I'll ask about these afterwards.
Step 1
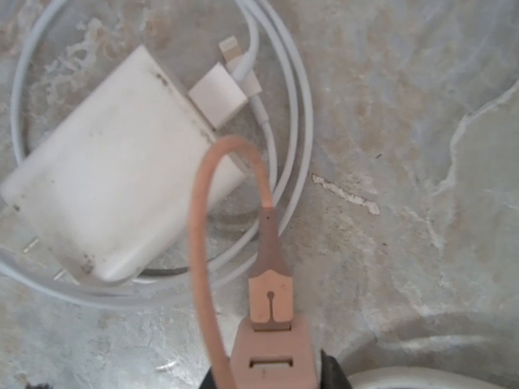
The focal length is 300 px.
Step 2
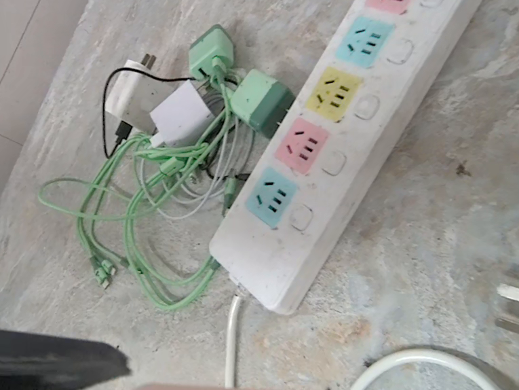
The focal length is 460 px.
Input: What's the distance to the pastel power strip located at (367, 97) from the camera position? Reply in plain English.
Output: Roughly 31.9 cm from the viewpoint.
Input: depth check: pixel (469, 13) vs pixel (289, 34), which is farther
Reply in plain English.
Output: Pixel (289, 34) is the farther one.
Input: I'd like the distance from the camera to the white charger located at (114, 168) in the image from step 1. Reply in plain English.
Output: 8.8 cm or so.
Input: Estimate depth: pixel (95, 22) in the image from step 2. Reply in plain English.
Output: 64.7 cm or so.
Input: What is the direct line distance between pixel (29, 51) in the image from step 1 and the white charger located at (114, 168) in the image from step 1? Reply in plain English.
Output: approx 6.2 cm
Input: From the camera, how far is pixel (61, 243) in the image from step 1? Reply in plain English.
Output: The depth is 9.0 cm.
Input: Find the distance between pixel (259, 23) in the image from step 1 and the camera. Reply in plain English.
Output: Its depth is about 10.6 cm.
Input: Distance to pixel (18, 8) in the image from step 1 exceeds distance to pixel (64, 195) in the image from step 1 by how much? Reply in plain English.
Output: Just about 2.3 cm.
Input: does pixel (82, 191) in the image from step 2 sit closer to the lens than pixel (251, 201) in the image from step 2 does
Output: nope
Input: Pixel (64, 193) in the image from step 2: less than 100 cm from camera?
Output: yep
